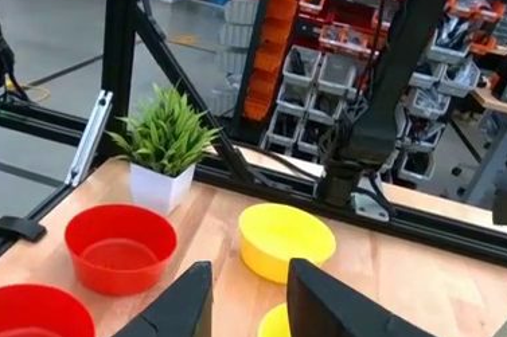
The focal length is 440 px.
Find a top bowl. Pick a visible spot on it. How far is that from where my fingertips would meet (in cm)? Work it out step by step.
Where the fingertips would meet: at (246, 276), depth ≈ 10.9 cm
Top bowl: at (284, 234), depth ≈ 56.0 cm
Forward = object depth − fingertip depth = 56.0 − 10.9 = 45.1 cm
Right of the fingertips ≈ 9.2 cm
Down from the fingertips ≈ 2.3 cm
Distance = √(forward² + right² + down²) = √(45.1² + 9.2² + 2.3²) = 46.1 cm
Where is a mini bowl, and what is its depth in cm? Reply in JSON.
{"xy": [23, 325], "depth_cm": 38.7}
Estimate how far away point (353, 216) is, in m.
0.644
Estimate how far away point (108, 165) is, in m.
0.678
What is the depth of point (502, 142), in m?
2.281
